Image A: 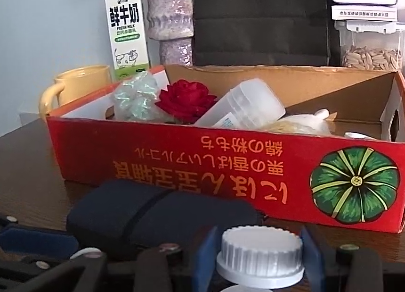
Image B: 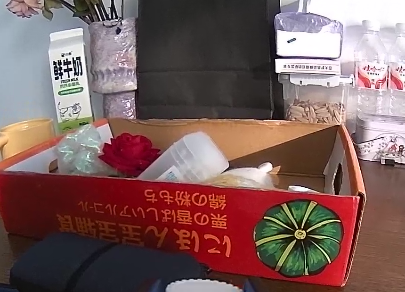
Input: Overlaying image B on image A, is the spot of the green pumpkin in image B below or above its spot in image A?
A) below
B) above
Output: A) below
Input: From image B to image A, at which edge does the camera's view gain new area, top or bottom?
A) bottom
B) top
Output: A) bottom
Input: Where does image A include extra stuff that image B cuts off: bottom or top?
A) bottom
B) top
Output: A) bottom
